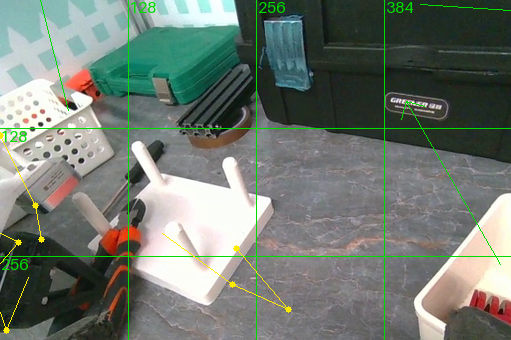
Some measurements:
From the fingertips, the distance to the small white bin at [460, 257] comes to 16 centimetres.
